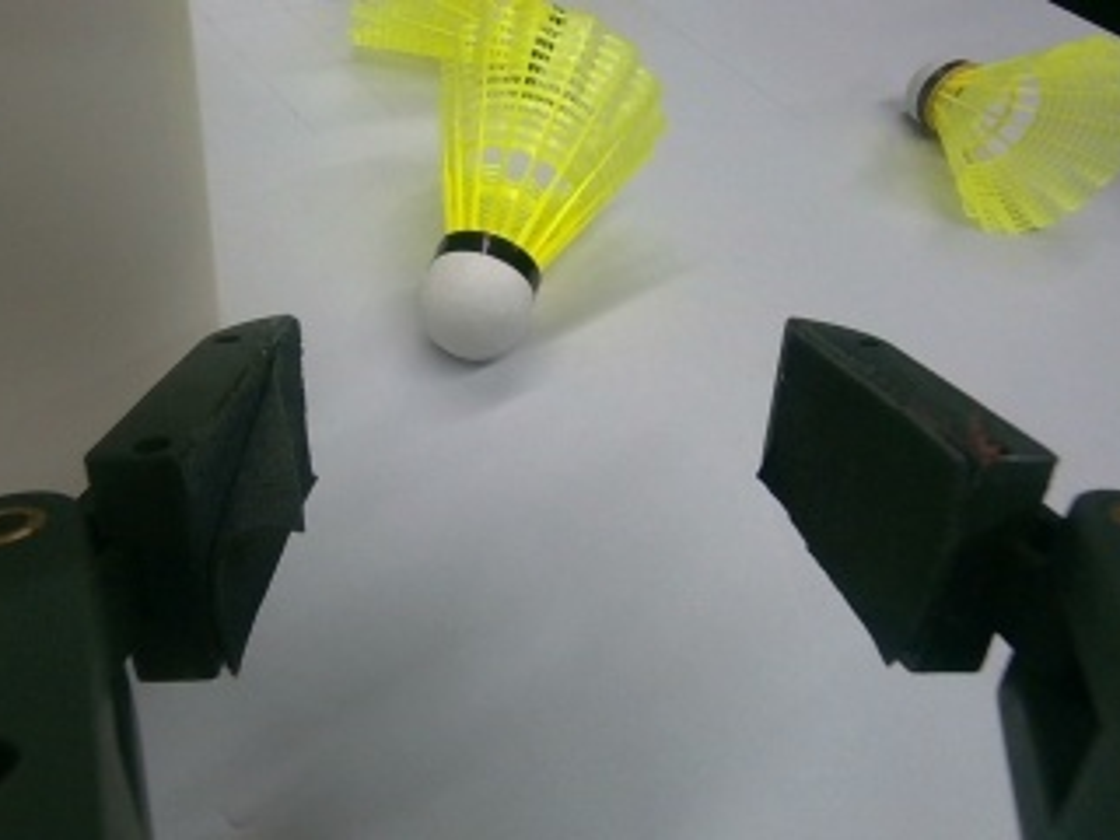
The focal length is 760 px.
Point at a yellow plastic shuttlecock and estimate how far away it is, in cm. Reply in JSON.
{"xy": [1037, 117], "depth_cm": 26.7}
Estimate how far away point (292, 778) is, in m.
0.126
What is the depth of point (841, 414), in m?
0.092
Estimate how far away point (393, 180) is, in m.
0.228
